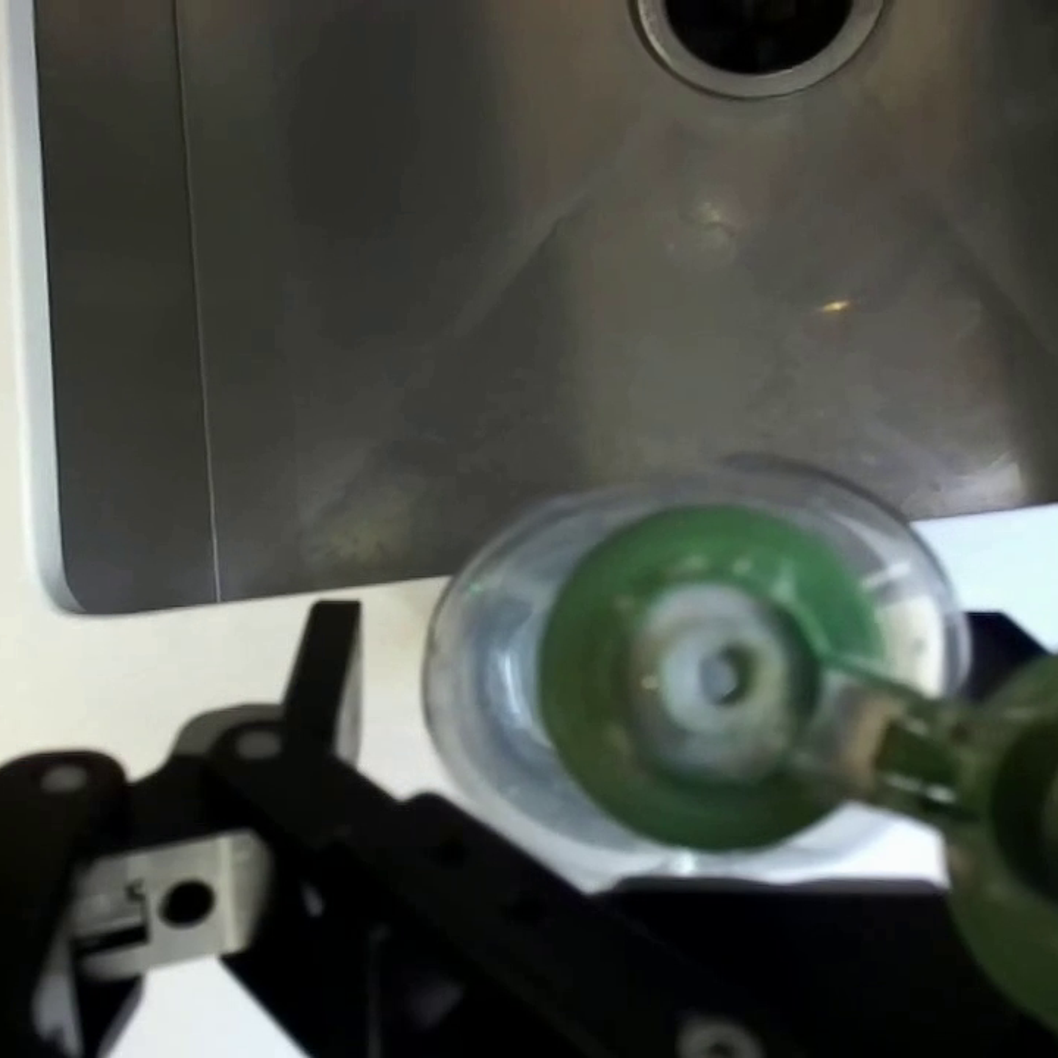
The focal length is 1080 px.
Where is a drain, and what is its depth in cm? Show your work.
Position in the image: (750, 49)
Opposite edges: (651, 49), (858, 49)
Apparent span = 858 − 651 = 207 px
Real span ≈ 9.3 cm
Depth = focal length × real span / apparent span = 1080 × 9.3 / 207 = 48.5 cm
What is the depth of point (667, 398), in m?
0.48
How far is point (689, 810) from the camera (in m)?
0.09
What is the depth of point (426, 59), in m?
0.52
